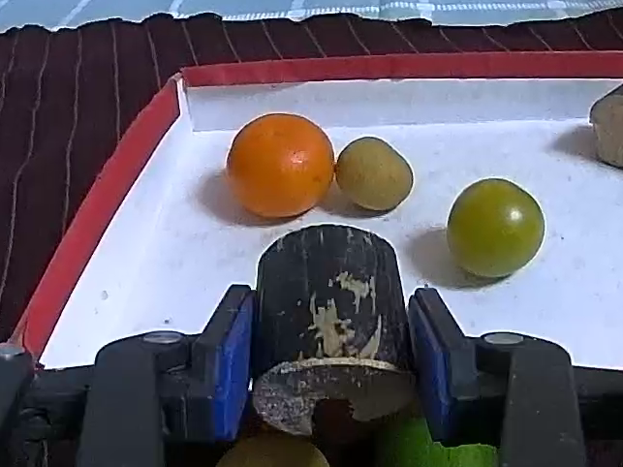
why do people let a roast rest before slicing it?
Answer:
resting lets the juices settle back into the meat so it stays moist when cut.
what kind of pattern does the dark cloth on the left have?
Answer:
it has thin, pale stripes running along it.
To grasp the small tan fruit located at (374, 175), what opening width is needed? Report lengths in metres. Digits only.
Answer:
0.031
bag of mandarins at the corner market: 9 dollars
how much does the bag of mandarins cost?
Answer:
9 dollars
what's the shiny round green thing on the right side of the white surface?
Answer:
it looks like a smooth green fruit, maybe a lime or a green tomato.
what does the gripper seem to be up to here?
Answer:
it seems to be picking up or moving a dark chunky piece held between its jaws, near a tray of fruit.
